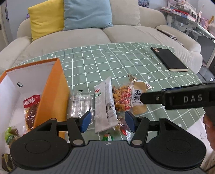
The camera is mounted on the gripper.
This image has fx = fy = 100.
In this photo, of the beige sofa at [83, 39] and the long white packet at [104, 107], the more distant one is the beige sofa.
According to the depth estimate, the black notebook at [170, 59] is 42cm from the camera.
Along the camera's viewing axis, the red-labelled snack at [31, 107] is 22cm out.
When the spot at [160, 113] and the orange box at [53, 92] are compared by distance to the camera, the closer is the orange box at [53, 92].
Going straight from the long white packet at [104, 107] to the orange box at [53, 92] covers 11cm.
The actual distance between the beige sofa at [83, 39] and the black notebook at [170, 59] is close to 51cm.
